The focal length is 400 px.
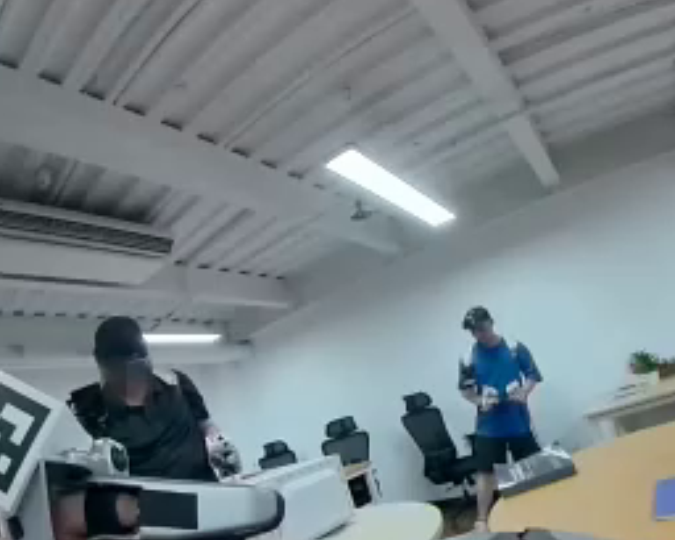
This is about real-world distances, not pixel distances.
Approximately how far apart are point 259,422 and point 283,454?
2.796 feet

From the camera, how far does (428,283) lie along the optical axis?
157.15 inches

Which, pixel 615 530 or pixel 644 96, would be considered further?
pixel 644 96

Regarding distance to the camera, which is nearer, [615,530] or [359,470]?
[615,530]

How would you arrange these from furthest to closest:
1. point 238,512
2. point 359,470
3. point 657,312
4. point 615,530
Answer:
point 359,470 → point 657,312 → point 615,530 → point 238,512

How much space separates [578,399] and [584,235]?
4.847ft

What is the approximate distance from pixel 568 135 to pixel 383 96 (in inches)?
67.25

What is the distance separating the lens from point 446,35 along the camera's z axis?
5.924ft

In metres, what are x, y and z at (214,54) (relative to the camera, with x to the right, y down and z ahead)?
(-0.697, -1.108, 2.163)

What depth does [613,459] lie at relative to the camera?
0.943 meters

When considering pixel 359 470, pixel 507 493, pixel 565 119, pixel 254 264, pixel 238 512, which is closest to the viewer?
pixel 238 512

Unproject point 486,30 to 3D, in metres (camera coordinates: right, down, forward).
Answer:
(0.731, -1.423, 2.105)

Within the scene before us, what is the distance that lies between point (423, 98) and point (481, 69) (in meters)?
0.666

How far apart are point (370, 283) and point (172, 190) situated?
7.043 feet

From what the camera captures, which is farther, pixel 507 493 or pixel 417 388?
pixel 417 388

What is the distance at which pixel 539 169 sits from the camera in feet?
9.892

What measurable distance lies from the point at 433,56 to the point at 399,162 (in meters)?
1.098

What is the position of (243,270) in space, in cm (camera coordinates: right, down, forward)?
(-103.9, -0.8, 480.3)

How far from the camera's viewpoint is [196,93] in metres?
2.397

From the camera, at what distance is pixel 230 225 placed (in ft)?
12.616

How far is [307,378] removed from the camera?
4.937 meters

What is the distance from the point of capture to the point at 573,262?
305.1 centimetres

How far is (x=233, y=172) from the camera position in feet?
9.344
